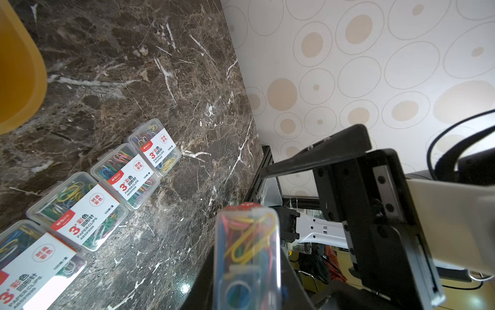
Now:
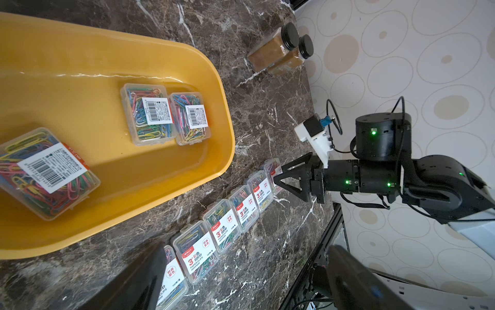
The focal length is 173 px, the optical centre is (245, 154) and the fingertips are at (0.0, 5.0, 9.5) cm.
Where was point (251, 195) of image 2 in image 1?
[139, 157]
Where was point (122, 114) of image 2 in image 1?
out of view
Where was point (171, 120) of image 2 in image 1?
out of view
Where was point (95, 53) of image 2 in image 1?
out of view
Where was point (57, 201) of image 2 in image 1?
out of view
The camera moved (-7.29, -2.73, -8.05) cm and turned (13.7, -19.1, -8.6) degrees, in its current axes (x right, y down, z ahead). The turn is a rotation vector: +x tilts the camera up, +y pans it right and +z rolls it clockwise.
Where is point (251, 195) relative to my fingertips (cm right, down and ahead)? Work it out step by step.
In image 1: (139, 157)
Lens distortion: small
With the camera's turn undone = (139, 157) rotated by (-13.7, 19.1, 8.6) degrees = (203, 186)
Disparity in x = 203 - 251 = -48 px
Pixels from centre = 203 - 245 = -42 px
Depth = (focal length * move right - pixels from centre * move ahead) / disparity = (173 * (-7.29) - (-42) * (-8.05)) / (-48) = (-1261.17 - 338.1) / (-48) = -1599.27 / (-48) = 33.3 cm
Right of the camera ≈ 1.2 cm
Down from the camera ≈ 7.3 cm
Offset = (right, down, depth) - fingertips = (1.2, 7.3, 33.3) - (0.0, 5.0, 9.5) = (1.2, 2.3, 23.8) cm
Between the fingers? no
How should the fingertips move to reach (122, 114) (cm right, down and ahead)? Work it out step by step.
In image 1: out of view, so can't triangulate
Depth ≈ 21.9 cm
Right of the camera ≈ -15.5 cm
Down from the camera ≈ -4.8 cm
Offset = (right, down, depth) - fingertips = (-15.5, -4.8, 21.9) - (0.0, 5.0, 9.5) = (-15.5, -9.8, 12.4) cm
Between the fingers? no
